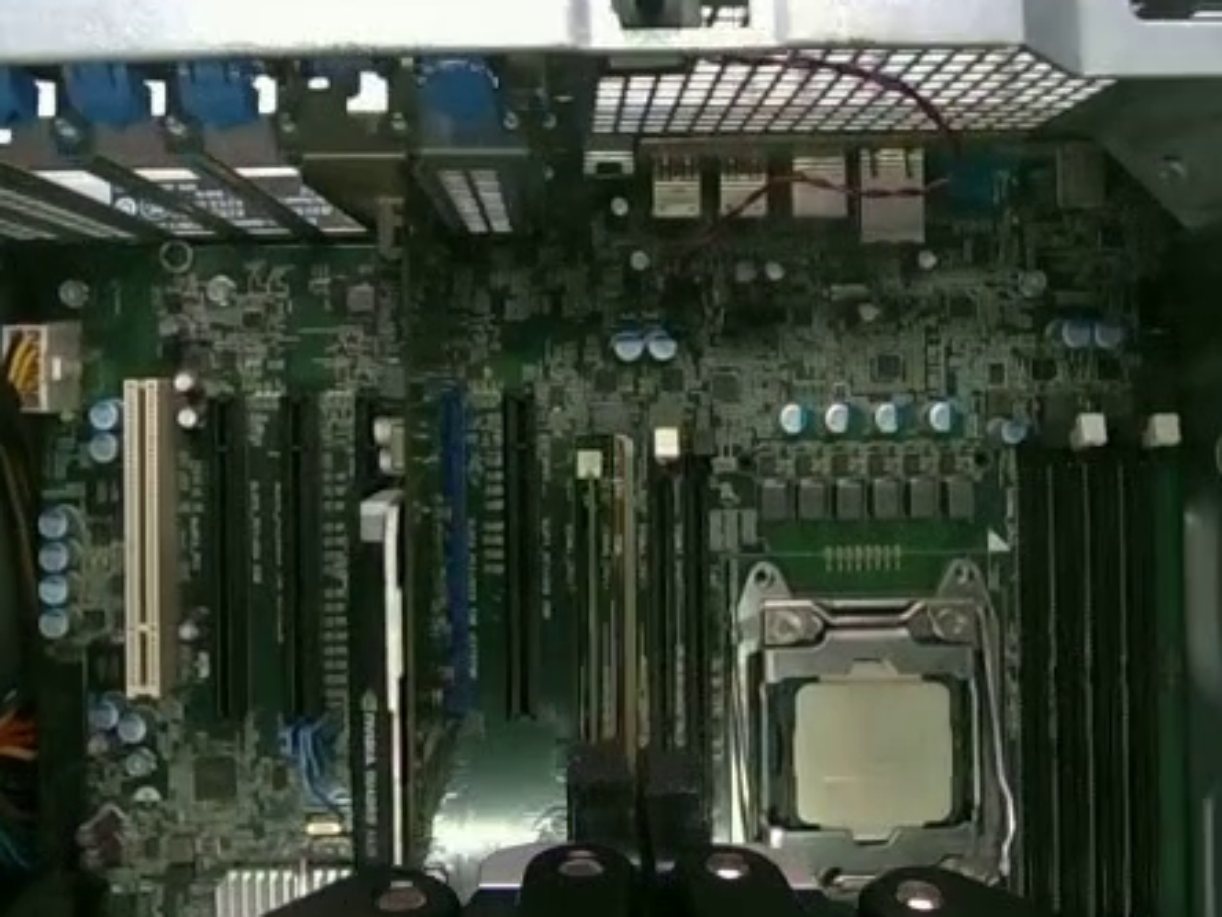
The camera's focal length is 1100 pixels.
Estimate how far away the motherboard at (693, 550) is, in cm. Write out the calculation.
Physical size ≈ 30.2 cm
Edge pixels: (42, 581), (1128, 531)
Size in pixels = sqrt((1128 - 42)^2 + (581 - 531)^2) = 1087 px
Distance = focal length * physical size / size in pixels = 1100 * 30.2 / 1087 = 30.6 cm
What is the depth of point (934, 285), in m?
0.309
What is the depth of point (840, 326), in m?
0.308
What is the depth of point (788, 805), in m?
0.300
